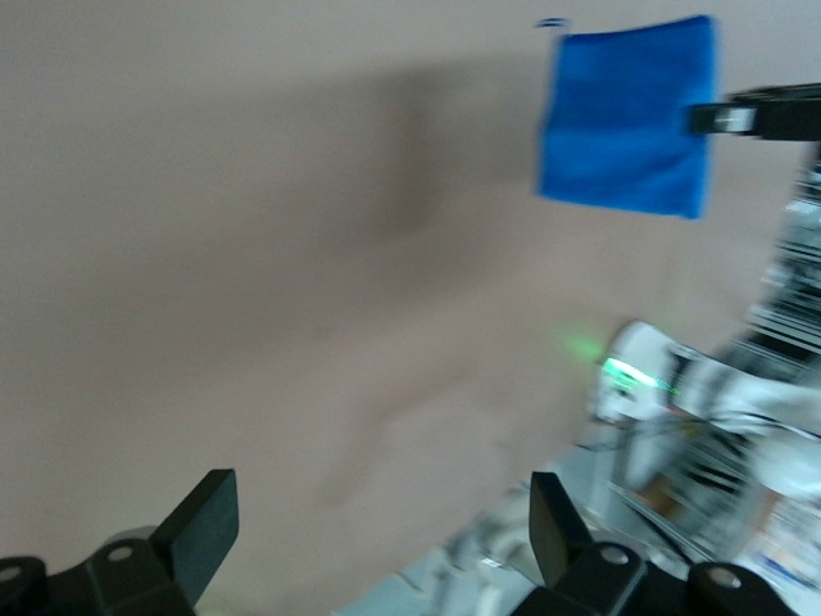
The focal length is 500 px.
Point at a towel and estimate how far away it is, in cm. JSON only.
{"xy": [629, 116], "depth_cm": 43.0}
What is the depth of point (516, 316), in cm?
79.9
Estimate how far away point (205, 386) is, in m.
0.531
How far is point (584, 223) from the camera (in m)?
0.817
